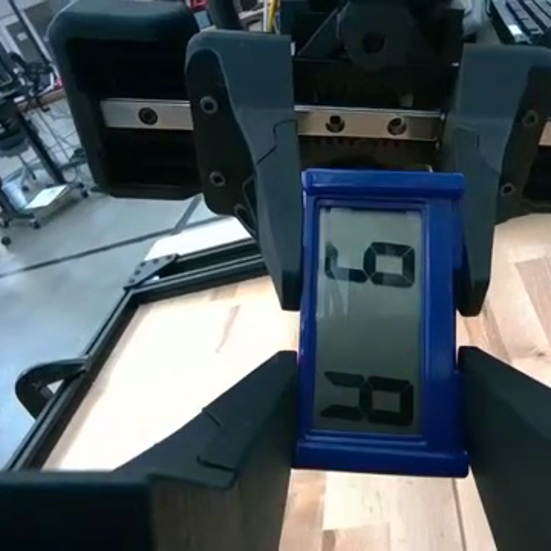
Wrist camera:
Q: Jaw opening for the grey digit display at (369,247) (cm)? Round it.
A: 2
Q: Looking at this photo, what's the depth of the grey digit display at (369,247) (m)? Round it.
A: 0.10
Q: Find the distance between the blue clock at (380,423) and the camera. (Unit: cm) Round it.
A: 9
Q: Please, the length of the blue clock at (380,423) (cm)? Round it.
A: 6
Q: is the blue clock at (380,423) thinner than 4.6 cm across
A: Yes.
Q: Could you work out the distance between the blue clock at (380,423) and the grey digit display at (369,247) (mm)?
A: 34
